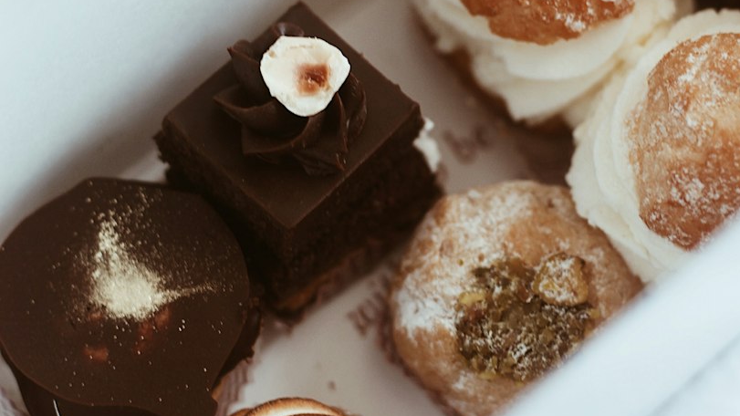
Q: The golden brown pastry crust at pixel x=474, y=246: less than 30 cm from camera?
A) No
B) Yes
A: A
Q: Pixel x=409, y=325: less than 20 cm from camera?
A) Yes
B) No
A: B
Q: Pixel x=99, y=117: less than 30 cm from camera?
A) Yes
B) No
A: B
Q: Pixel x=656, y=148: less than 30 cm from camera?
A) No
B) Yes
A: A
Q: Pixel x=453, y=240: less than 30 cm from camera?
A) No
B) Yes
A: A
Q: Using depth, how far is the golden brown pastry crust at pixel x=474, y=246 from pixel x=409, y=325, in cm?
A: 2.0 cm
